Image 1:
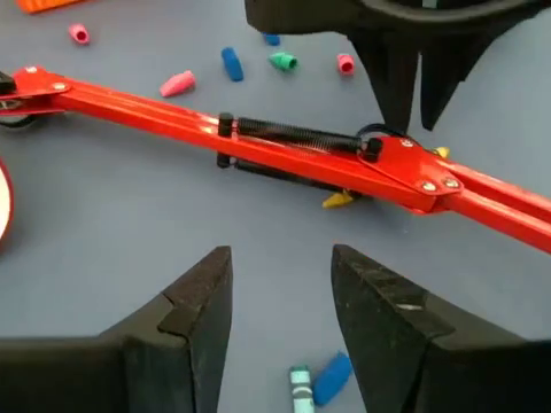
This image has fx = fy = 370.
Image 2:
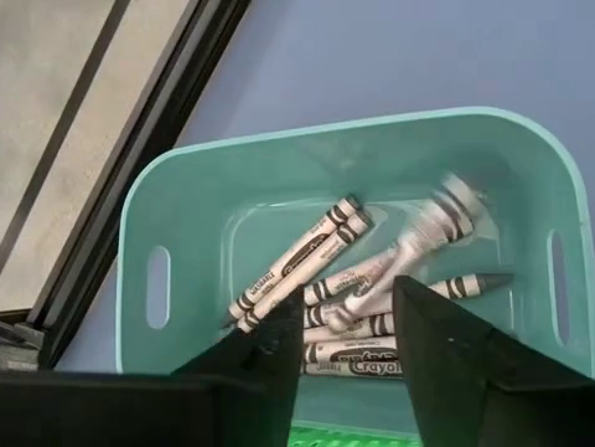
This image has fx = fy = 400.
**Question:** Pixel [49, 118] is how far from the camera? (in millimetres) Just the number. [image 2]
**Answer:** 1490

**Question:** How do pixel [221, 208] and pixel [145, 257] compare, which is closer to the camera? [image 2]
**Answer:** pixel [145, 257]

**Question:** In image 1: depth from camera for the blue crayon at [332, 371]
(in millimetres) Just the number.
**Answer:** 172

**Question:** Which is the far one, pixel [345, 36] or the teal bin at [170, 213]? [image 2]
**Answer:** pixel [345, 36]

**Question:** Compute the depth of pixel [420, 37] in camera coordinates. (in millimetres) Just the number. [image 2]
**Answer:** 183

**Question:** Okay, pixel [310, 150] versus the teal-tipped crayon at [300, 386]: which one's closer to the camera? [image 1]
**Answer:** teal-tipped crayon at [300, 386]

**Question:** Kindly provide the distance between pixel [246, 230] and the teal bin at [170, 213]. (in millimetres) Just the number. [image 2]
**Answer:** 43

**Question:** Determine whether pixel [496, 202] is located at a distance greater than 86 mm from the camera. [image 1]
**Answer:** yes

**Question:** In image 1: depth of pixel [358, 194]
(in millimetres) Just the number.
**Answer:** 226

